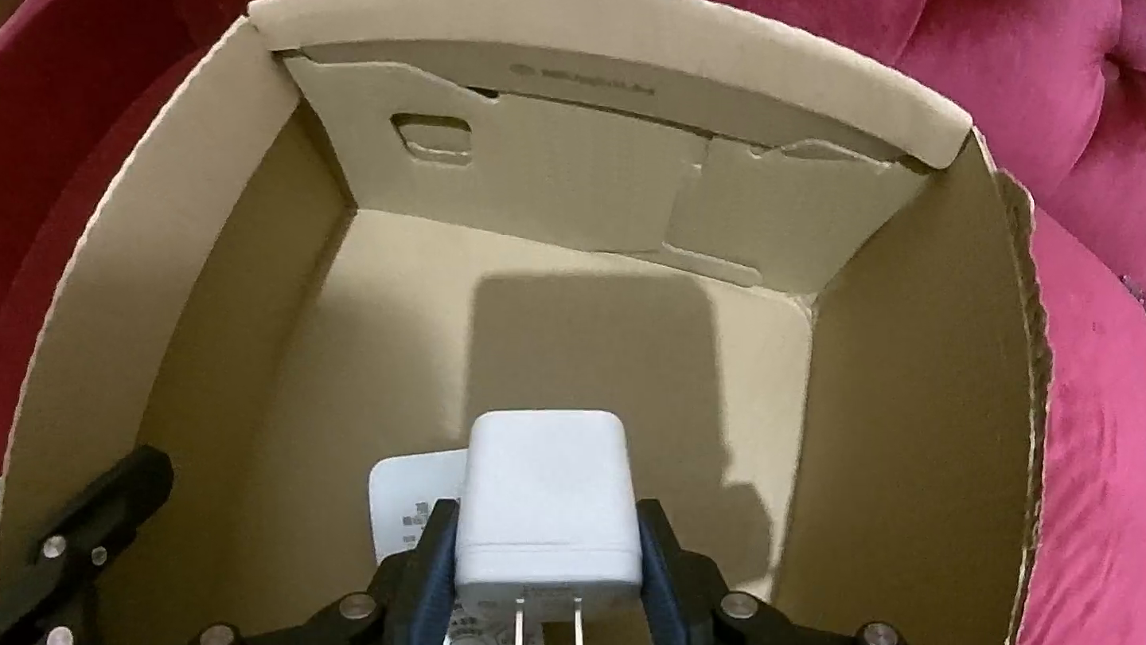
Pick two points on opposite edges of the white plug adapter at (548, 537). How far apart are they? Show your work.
Real size ≈ 5.3 cm
Edge pixels: (548, 410), (548, 621)
Apparent size = 621 - 410 = 211 px
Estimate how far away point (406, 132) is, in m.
0.153
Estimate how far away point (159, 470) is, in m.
0.105
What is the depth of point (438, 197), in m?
0.184
